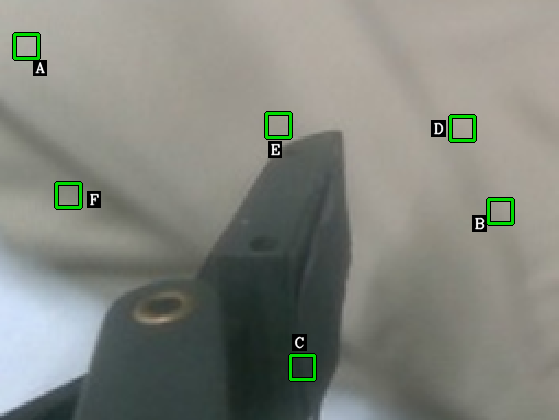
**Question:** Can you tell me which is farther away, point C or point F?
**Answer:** point F

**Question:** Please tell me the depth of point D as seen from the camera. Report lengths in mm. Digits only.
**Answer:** 169

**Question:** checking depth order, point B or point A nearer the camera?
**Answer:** point B

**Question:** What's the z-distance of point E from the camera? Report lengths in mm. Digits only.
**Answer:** 174

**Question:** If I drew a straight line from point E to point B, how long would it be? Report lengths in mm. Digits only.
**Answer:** 59

